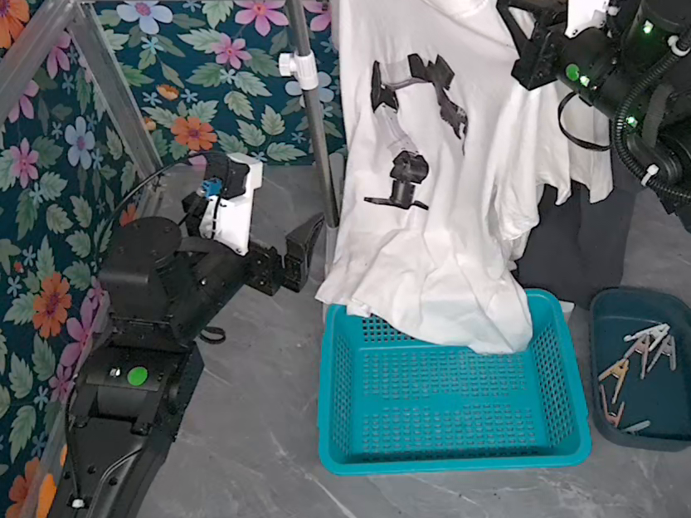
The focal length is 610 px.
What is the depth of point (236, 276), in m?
0.581
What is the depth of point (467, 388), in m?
0.933
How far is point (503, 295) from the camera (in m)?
0.914
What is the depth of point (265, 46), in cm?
104.1
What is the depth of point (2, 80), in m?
0.795
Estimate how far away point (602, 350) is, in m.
0.969
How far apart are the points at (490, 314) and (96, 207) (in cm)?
72.1
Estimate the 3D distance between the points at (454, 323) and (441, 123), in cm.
30.8
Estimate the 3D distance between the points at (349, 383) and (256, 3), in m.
0.621
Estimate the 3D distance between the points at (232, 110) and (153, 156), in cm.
21.7
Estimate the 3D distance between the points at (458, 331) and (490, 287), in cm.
8.7
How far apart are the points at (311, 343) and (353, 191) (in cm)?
25.6
